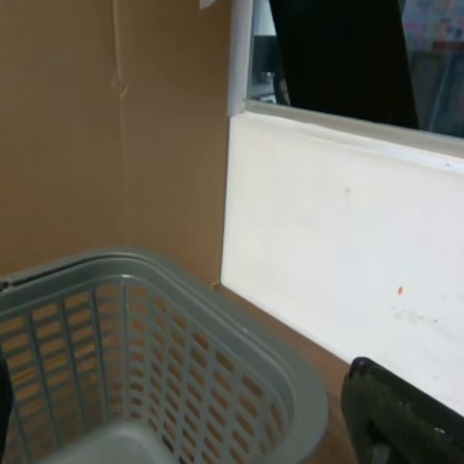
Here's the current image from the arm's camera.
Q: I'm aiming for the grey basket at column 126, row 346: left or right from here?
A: My answer: left.
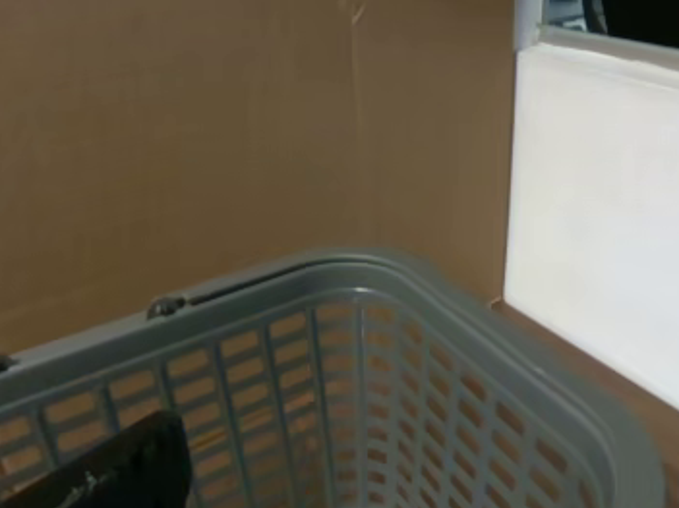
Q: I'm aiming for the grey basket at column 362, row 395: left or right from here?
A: My answer: left.
